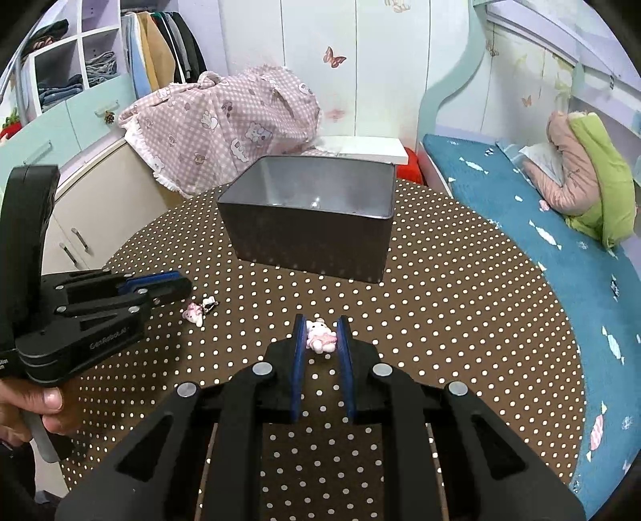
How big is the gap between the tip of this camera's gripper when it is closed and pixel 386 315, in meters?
0.075

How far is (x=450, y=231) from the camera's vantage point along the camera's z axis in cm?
24.7

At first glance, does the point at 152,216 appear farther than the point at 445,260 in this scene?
Yes

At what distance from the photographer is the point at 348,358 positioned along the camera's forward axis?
8.4 cm

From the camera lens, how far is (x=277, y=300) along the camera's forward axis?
20.1cm

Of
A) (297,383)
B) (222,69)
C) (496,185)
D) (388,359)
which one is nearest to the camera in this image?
(297,383)

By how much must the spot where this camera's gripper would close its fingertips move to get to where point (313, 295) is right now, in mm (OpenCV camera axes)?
(-6, -8, 73)

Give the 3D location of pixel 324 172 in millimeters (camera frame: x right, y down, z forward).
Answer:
(4, -91, 243)

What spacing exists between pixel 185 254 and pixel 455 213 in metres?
0.322

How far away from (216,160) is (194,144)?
11.0 centimetres

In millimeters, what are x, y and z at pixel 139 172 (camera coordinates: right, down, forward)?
(-748, -363, 771)

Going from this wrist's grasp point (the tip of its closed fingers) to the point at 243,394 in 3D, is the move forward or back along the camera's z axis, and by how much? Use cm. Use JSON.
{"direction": "back", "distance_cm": 6.8}

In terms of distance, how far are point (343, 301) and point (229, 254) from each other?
0.127m

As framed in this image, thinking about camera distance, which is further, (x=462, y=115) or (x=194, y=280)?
(x=462, y=115)

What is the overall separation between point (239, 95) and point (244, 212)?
764mm

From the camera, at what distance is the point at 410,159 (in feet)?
3.935

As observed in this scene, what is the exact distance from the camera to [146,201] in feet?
2.773

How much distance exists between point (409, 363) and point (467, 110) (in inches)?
60.84

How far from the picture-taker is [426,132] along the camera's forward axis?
1.216m

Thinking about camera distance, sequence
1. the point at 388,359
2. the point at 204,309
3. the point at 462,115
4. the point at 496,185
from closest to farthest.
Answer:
the point at 388,359
the point at 204,309
the point at 496,185
the point at 462,115

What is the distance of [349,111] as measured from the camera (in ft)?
4.056

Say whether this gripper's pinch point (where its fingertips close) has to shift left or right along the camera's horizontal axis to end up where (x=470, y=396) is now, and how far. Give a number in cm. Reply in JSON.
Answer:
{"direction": "right", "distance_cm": 4.4}

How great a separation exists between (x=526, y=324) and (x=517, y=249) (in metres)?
0.104

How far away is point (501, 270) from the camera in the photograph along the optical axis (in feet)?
0.666

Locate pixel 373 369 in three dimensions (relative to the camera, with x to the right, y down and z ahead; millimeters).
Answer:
(17, 35, 74)

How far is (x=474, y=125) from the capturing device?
1.116m

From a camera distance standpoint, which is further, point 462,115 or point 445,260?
point 462,115
